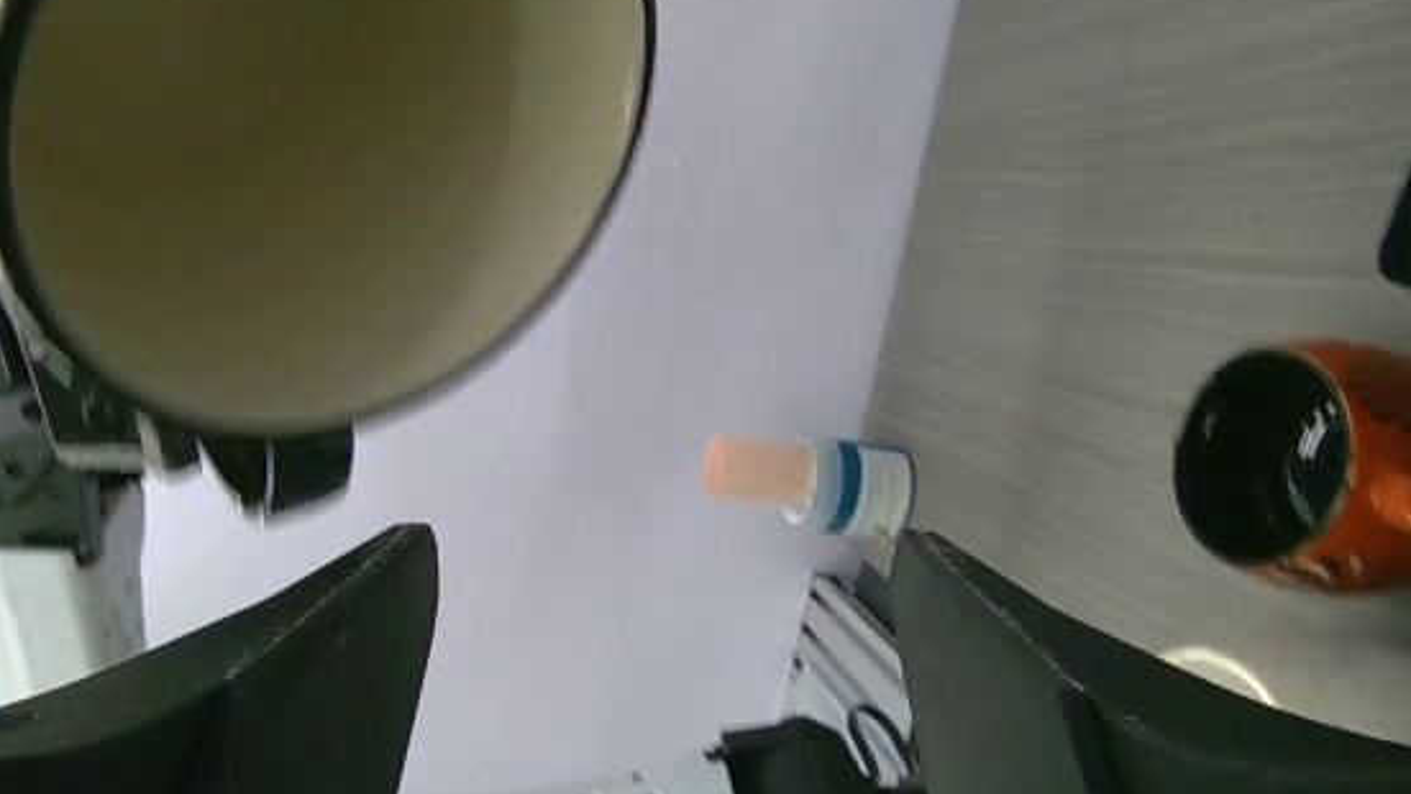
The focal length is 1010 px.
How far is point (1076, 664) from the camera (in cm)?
9.1
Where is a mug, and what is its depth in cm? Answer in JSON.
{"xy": [1325, 457], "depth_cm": 34.0}
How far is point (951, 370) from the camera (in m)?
0.633
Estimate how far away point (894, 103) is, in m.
0.721
